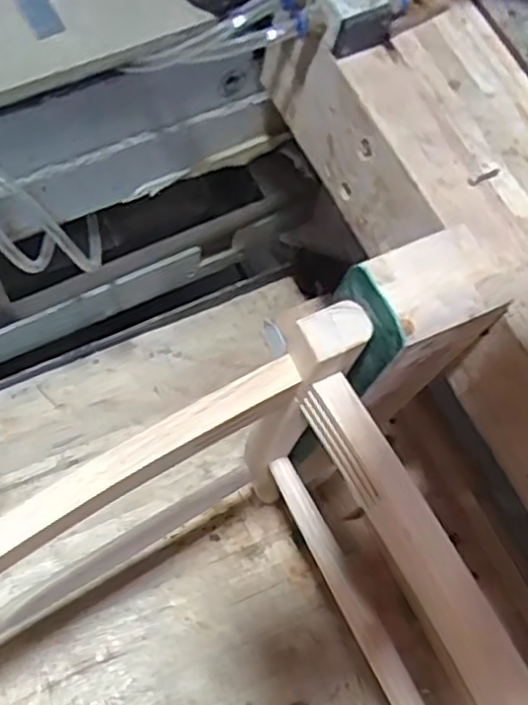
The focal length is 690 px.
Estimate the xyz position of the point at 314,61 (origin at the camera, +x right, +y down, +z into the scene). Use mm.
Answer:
(31, -208, 577)

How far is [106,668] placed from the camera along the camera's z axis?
72.7cm

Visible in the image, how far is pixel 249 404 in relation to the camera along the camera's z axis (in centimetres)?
45.9

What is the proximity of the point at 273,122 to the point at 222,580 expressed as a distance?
0.498m

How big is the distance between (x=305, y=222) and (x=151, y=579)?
48.8 cm

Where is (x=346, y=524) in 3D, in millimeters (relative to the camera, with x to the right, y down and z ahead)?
(98, 215, 851)

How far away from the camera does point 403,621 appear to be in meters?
0.824

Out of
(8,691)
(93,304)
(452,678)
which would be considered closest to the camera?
(8,691)

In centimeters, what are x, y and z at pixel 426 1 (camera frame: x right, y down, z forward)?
(10.9, -24.3, 58.0)

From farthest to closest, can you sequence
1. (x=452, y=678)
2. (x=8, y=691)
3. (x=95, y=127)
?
(x=452, y=678) → (x=8, y=691) → (x=95, y=127)

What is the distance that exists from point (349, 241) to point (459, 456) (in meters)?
0.300

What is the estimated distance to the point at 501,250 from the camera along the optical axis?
0.504 metres

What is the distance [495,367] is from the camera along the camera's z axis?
1.657 feet

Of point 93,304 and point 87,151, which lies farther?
point 93,304

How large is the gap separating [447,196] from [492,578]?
1.622 feet

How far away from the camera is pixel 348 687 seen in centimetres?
76.8

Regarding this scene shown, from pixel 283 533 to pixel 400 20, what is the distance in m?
0.531

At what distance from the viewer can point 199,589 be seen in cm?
79.3

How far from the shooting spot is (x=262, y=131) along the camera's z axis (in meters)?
0.736

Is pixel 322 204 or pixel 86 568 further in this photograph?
pixel 322 204

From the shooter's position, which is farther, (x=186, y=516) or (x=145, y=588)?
(x=145, y=588)

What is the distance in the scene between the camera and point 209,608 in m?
0.785

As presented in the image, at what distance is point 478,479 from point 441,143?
43.9 cm
